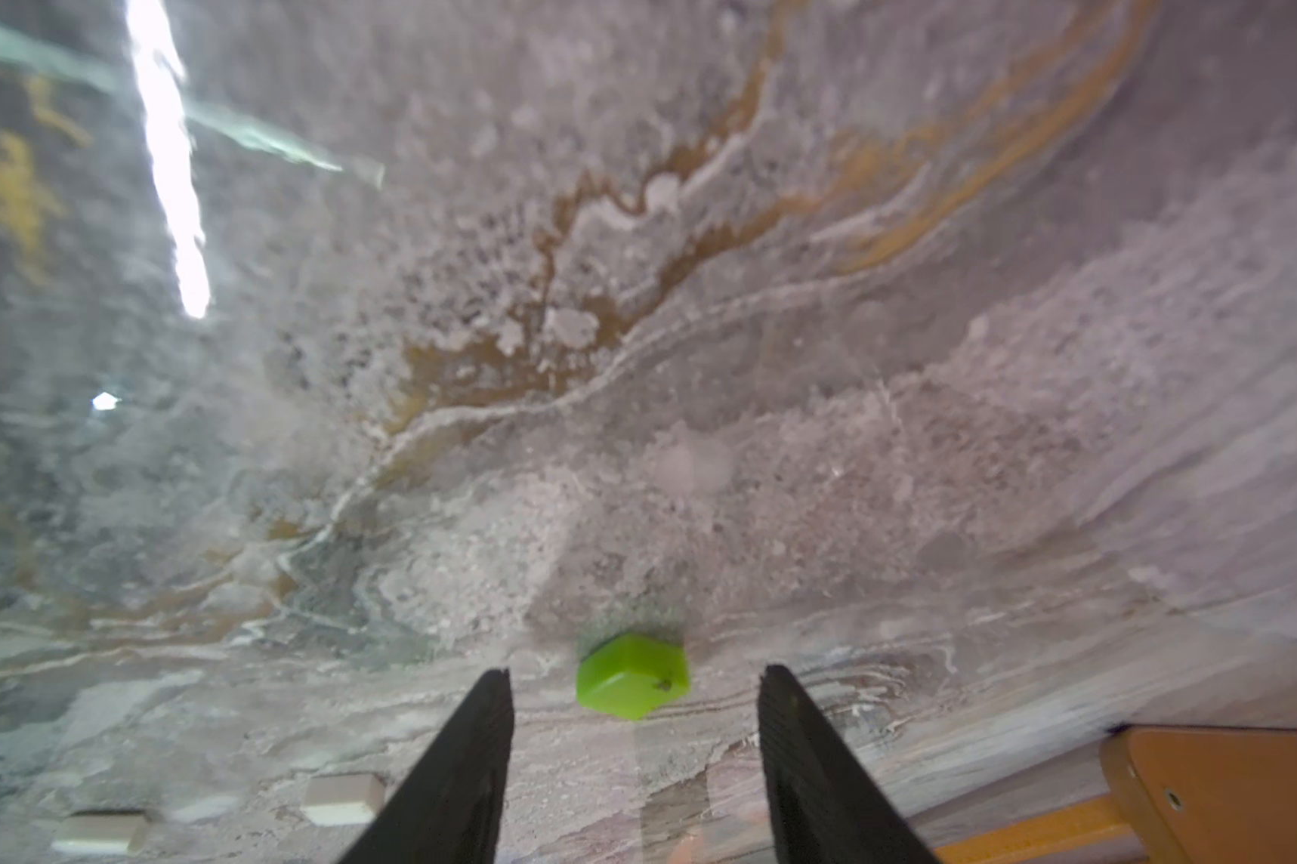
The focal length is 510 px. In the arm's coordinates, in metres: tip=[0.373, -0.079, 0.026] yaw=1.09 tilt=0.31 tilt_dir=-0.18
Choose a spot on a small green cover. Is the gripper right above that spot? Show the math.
Small green cover: pixel (635, 670)
Spot straight below the gripper: (634, 657)
Gap right in the image: about 0.000 m
Gap up in the image: about -0.002 m
Image right, in the arm's axes = (cos(yaw), sin(yaw)) = (cos(1.09), sin(1.09)) = (0.462, 0.887)
Image up, in the arm's axes = (-sin(yaw), cos(yaw)) = (-0.887, 0.462)
Move = gap right * image right + gap up * image up = 0.000 * (0.462, 0.887) + (-0.002) * (-0.887, 0.462) = (0.002, -0.001) m
Target = tip + move = (0.373, -0.079) + (0.002, -0.001) = (0.375, -0.080) m
Length of the move = sqrt(0.002^2 + (-0.001)^2) = 0.002 m
Lined up (within 0.02 m)? 0.002 < 0.02, so yes
